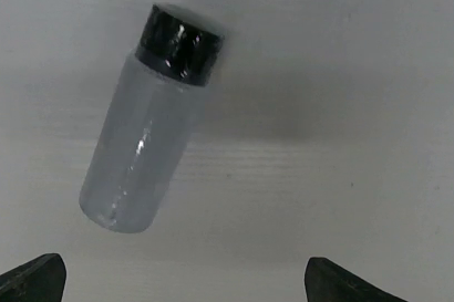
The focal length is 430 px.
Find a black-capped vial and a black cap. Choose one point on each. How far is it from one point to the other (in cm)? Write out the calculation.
Black-capped vial: at (158, 96), depth ≈ 16.1 cm
Black cap: at (178, 47), depth ≈ 15.3 cm
Gap across the image ≈ 1.7 cm
Depth gap = 16.1 - 15.3 = 0.8 cm
Straight-line distance = √(gap across the image² + depth gap²) = √(1.7² + 0.8²) = 1.9 cm
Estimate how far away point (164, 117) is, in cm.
16.5
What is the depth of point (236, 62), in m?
0.183
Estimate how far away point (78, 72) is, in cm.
18.6
